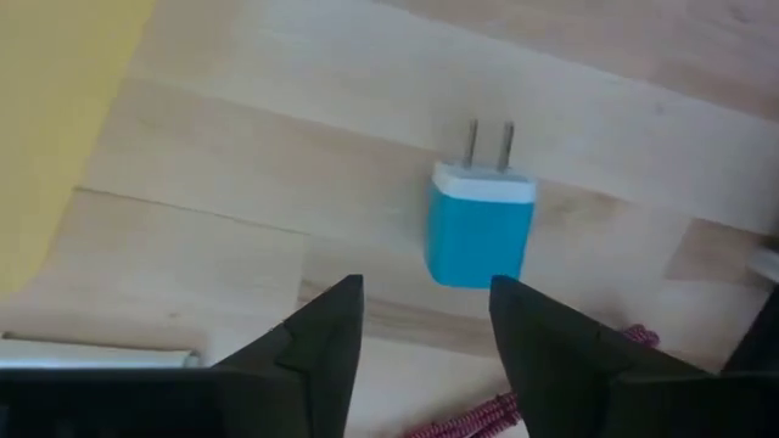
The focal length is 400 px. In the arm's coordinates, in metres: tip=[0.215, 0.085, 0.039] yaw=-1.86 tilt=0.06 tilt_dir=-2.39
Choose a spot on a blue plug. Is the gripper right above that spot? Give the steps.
Blue plug: pixel (482, 196)
Going straight down, the gripper lands at: (412, 215)
Error right in the image ≈ 0.021 m
Error up in the image ≈ 0.016 m
Image right, in the arm's axes = (cos(yaw), sin(yaw)) = (cos(-1.86), sin(-1.86)) = (-0.285, -0.958)
Image up, in the arm's axes = (-sin(yaw), cos(yaw)) = (0.958, -0.285)
Move = error right × image right + error up × image up = 0.021 × (-0.285, -0.958) + 0.016 × (0.958, -0.285) = (0.009, -0.025) m
New position = tip + move = (0.215, 0.085) + (0.009, -0.025) = (0.224, 0.060) m
Length of the move = √(0.009² + (-0.025)²) = 0.027 m
Lined up (within 0.02 m)? 0.027 ≥ 0.02, so no
